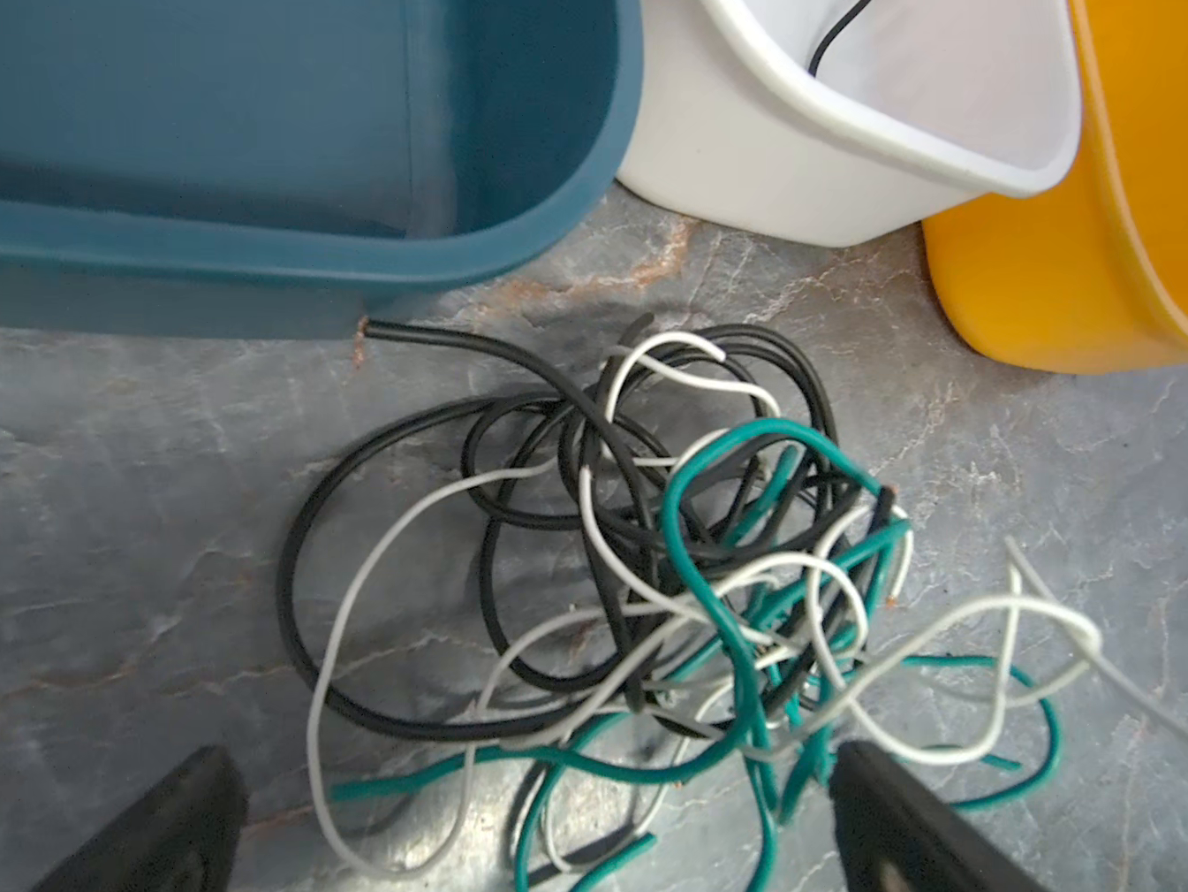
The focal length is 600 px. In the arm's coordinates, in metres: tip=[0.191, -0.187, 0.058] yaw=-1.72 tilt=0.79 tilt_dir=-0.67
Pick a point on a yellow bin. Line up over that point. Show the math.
Yellow bin: pixel (1138, 269)
Spot straight below the gripper: (428, 728)
Offset right in the image ≈ 0.205 m
Offset up in the image ≈ 0.117 m
Image right, in the arm's axes = (cos(yaw), sin(yaw)) = (cos(-1.72), sin(-1.72)) = (-0.149, -0.989)
Image up, in the arm's axes = (-sin(yaw), cos(yaw)) = (0.989, -0.149)
Move = offset right × image right + offset up × image up = 0.205 × (-0.149, -0.989) + 0.117 × (0.989, -0.149) = (0.085, -0.220) m
Goal = tip + move = (0.191, -0.187) + (0.085, -0.220) = (0.276, -0.407) m
Length of the move = √(0.085² + (-0.220)²) = 0.236 m
Lined up before the move (within 0.02 m)? 0.236 ≥ 0.02, so no
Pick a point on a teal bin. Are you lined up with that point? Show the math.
Teal bin: pixel (220, 129)
Spot straight below the gripper: (428, 728)
Offset right in the image ≈ -0.052 m
Offset up in the image ≈ 0.122 m
Image right, in the arm's axes = (cos(yaw), sin(yaw)) = (cos(-1.72), sin(-1.72)) = (-0.149, -0.989)
Image up, in the arm's axes = (-sin(yaw), cos(yaw)) = (0.989, -0.149)
Move = offset right × image right + offset up × image up = -0.052 × (-0.149, -0.989) + 0.122 × (0.989, -0.149) = (0.128, 0.033) m
Goal = tip + move = (0.191, -0.187) + (0.128, 0.033) = (0.319, -0.154) m
Length of the move = √(0.128² + 0.033²) = 0.132 m
Lined up (within 0.02 m)? 0.132 ≥ 0.02, so no
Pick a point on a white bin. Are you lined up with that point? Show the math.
White bin: pixel (938, 110)
Spot straight below the gripper: (428, 728)
Offset right in the image ≈ 0.174 m
Offset up in the image ≈ 0.183 m
Image right, in the arm's axes = (cos(yaw), sin(yaw)) = (cos(-1.72), sin(-1.72)) = (-0.149, -0.989)
Image up, in the arm's axes = (-sin(yaw), cos(yaw)) = (0.989, -0.149)
Move = offset right × image right + offset up × image up = 0.174 × (-0.149, -0.989) + 0.183 × (0.989, -0.149) = (0.155, -0.199) m
Goal = tip + move = (0.191, -0.187) + (0.155, -0.199) = (0.346, -0.386) m
Length of the move = √(0.155² + (-0.199)²) = 0.252 m
Lined up (within 0.02 m)? 0.252 ≥ 0.02, so no
